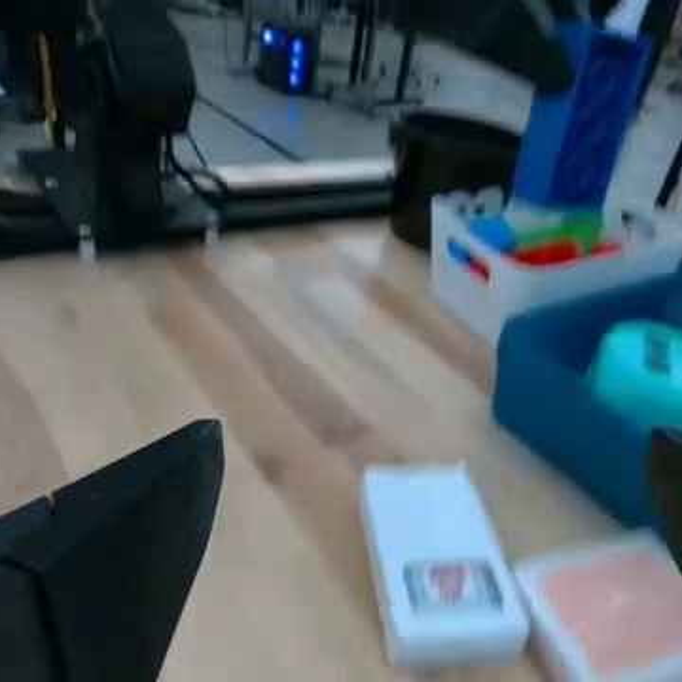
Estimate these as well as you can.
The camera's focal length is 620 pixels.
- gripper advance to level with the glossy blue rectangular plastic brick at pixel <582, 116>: 13 cm
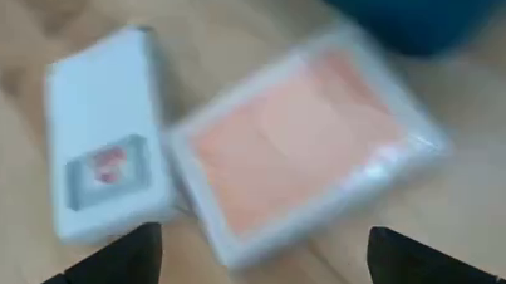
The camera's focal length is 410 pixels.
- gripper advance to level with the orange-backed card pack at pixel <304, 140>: 6 cm
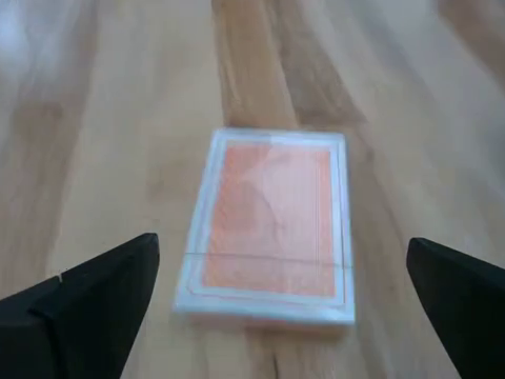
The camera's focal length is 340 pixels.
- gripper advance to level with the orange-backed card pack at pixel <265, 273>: 2 cm
